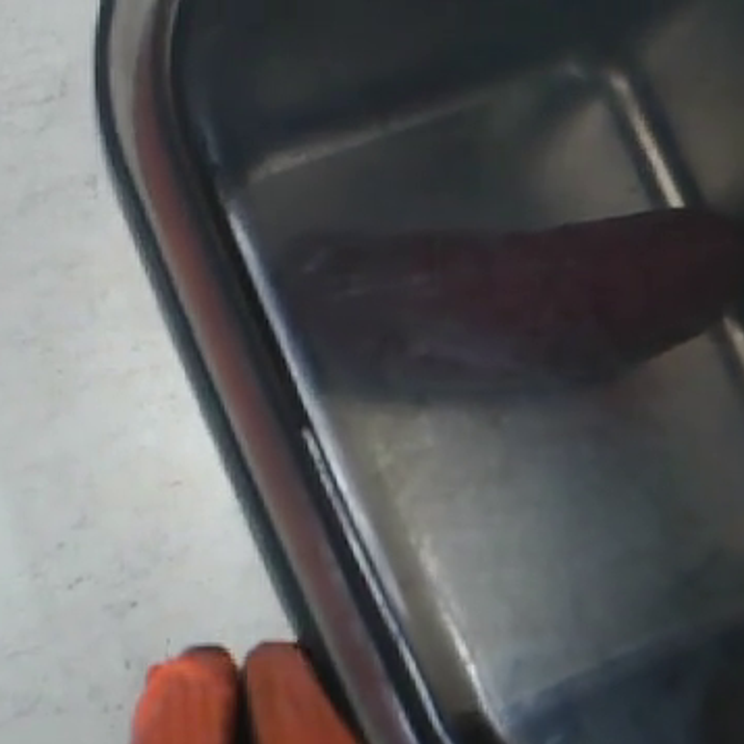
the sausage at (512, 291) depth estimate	18.4 cm
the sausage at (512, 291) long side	8.5 cm
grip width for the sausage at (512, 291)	3.0 cm
